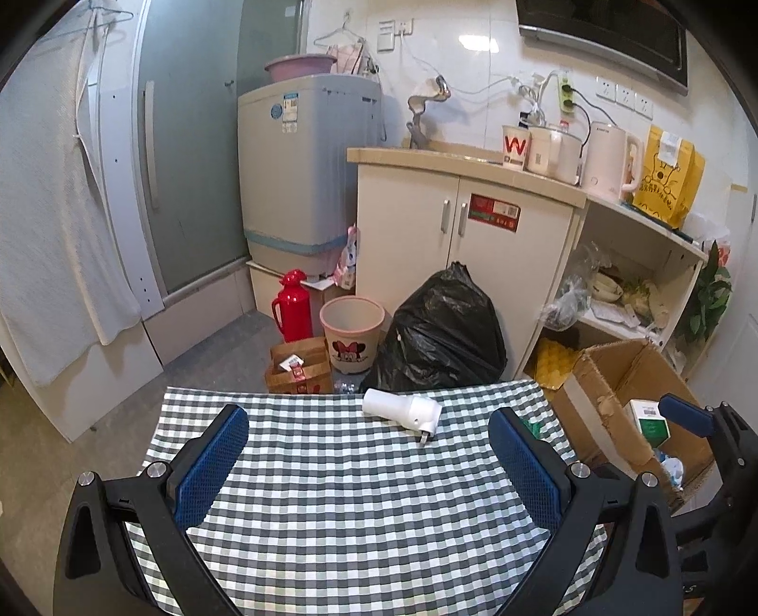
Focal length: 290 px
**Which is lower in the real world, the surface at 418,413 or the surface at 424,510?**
The surface at 424,510.

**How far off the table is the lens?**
31.1 centimeters.

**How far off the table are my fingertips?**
20.7 centimeters.

